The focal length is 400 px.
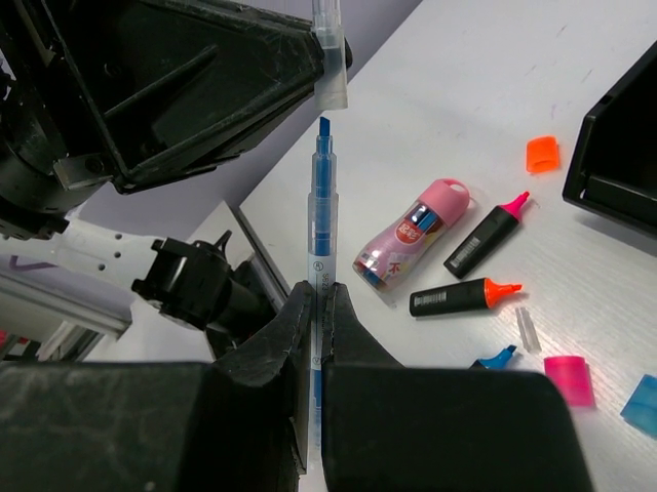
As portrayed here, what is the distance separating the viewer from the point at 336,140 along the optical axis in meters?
0.614

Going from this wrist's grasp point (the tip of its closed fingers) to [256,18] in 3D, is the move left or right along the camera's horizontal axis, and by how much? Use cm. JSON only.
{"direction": "left", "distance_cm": 1.8}

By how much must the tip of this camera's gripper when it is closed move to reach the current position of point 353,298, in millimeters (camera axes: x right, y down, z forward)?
(23, 41, 286)

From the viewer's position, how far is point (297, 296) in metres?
0.126

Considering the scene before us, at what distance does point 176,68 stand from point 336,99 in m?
0.056

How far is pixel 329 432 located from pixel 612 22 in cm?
52.7

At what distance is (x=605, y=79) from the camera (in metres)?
0.379

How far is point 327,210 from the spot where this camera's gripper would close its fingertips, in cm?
3.5

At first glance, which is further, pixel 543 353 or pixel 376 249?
pixel 376 249

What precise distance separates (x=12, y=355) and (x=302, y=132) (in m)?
1.134

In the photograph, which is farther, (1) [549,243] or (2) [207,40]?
(1) [549,243]

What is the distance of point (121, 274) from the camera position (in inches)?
15.71

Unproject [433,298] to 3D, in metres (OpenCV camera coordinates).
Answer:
(0.086, 0.050, 0.360)

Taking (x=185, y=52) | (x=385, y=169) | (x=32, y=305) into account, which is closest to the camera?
(x=185, y=52)

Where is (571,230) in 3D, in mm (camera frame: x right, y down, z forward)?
(192, -11, 328)

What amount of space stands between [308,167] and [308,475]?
56.2 cm

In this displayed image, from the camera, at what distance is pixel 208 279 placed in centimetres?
42.2

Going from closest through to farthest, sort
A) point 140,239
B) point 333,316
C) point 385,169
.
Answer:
point 333,316 < point 140,239 < point 385,169

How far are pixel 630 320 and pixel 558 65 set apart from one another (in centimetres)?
28.6

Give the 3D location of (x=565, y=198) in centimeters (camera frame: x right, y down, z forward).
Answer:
(17.8, -3.5, 31.3)

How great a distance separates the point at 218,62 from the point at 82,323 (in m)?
0.735

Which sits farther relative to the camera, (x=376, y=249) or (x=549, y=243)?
(x=376, y=249)

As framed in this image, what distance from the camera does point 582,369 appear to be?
10.55 inches

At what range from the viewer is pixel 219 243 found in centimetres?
60.1

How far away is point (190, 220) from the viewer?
72.5 cm

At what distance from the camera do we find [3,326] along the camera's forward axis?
37.20 inches

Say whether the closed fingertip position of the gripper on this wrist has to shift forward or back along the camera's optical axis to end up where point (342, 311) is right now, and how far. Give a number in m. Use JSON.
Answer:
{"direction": "back", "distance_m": 0.037}
